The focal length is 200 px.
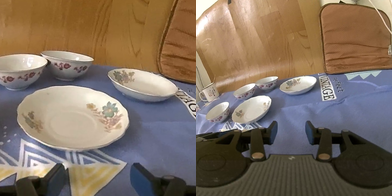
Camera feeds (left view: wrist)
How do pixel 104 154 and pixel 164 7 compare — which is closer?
pixel 104 154

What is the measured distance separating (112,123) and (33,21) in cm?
34.2

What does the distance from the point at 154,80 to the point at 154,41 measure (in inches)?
7.12

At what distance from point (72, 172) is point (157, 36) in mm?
434

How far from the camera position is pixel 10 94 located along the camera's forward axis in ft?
0.885

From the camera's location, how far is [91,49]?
18.63 inches

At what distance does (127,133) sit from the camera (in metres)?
0.223

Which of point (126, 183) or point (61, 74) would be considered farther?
point (61, 74)

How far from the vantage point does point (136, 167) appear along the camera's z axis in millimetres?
124

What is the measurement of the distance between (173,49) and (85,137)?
0.392 meters

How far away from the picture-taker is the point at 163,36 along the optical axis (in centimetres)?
48.5

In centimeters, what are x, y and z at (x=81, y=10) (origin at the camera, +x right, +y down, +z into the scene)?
(-3.7, -20.4, 44.3)

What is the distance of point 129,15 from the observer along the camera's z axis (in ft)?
1.516

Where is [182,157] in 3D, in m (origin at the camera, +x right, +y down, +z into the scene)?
(0.089, 0.062, 0.196)

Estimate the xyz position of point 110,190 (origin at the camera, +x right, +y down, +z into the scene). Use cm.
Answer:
(1.0, 7.4, 15.2)

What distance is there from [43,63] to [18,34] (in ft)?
0.650

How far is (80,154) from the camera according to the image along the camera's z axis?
187 millimetres

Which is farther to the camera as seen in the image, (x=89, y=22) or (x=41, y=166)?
(x=89, y=22)

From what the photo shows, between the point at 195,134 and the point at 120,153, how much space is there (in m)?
0.110

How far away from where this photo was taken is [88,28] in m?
0.465

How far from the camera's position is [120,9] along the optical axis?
1.485 ft

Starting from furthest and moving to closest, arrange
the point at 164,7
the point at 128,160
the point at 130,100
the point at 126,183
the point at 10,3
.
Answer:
the point at 164,7 → the point at 10,3 → the point at 130,100 → the point at 128,160 → the point at 126,183

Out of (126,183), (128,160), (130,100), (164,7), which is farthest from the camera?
(164,7)
